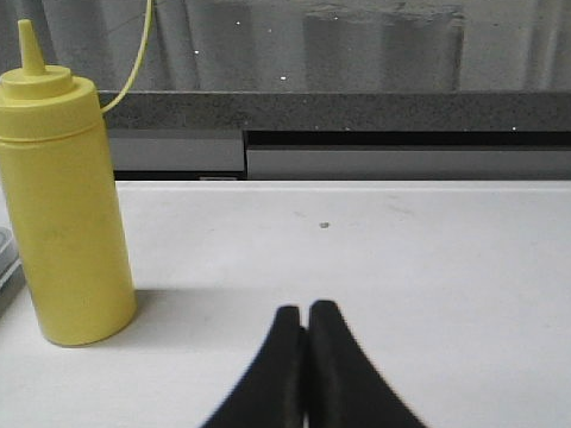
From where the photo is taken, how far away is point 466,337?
15.15 inches

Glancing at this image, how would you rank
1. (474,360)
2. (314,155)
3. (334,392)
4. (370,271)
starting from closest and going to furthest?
(334,392), (474,360), (370,271), (314,155)

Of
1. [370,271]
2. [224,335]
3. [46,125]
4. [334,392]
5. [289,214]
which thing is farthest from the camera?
[289,214]

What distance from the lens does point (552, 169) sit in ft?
1.93

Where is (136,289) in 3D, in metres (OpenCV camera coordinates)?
(-0.111, 0.056, 0.445)

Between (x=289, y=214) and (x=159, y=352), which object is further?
(x=289, y=214)

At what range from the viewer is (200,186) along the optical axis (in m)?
0.60

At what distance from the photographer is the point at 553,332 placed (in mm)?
386

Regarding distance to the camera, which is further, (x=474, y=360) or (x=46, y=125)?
(x=474, y=360)

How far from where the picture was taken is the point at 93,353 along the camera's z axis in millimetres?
384

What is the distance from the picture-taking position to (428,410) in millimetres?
334

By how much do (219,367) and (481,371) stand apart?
0.525 ft

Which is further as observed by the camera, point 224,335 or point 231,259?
point 231,259

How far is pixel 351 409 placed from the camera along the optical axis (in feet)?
0.25

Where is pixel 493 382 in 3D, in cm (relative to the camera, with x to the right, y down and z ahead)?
(12.3, 10.0, 35.1)

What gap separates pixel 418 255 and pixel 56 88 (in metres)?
0.29

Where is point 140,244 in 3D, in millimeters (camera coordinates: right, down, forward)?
(-122, 25, 501)

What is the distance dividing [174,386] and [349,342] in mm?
284

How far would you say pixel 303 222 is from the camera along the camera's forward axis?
1.719 ft

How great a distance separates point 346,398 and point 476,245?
1.408 ft

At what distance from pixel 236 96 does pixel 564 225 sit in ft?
1.04

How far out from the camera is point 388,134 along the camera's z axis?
61.2 centimetres

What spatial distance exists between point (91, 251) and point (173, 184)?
253 mm
